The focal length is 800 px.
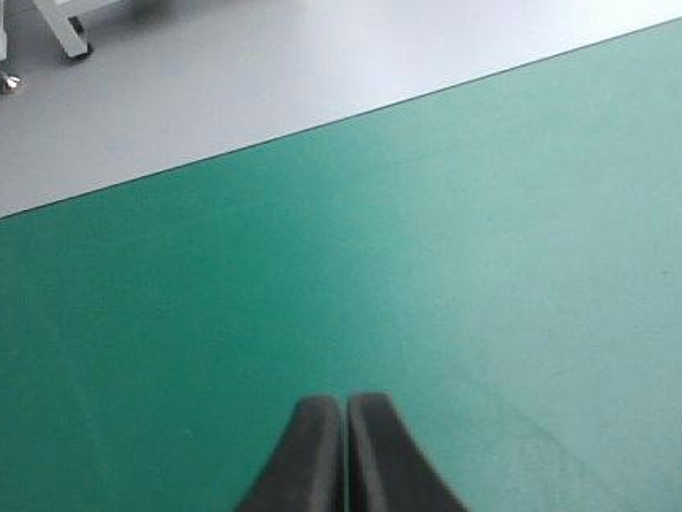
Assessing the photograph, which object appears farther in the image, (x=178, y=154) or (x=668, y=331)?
(x=178, y=154)

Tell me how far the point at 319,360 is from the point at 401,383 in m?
0.048

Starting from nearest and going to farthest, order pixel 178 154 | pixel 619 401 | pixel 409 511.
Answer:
pixel 409 511 < pixel 619 401 < pixel 178 154

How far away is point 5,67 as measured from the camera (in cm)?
196.4

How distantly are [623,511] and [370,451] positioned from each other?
0.974 feet

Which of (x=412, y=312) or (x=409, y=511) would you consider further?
(x=412, y=312)

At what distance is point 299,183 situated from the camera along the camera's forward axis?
20.10 inches

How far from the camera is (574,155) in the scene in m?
0.470

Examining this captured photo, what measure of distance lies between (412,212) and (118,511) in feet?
0.753

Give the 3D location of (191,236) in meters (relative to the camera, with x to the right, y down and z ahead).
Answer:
(-0.095, -0.012, 0.506)

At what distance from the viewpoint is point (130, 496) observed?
41.1 centimetres

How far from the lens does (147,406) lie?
0.440 meters

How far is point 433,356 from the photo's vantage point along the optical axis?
418mm

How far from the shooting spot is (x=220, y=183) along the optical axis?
1.731 ft

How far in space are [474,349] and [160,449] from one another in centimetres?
17.2

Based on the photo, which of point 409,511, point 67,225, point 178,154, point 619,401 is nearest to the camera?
point 409,511

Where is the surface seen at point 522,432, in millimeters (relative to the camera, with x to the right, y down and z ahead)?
(87, 84, 384)

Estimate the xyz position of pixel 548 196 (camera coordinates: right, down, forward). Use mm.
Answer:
(119, -34, 458)

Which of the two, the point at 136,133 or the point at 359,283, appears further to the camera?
the point at 136,133

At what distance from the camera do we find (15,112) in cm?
185.5

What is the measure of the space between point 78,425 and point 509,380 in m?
0.235

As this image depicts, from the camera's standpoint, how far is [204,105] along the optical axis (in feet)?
5.558
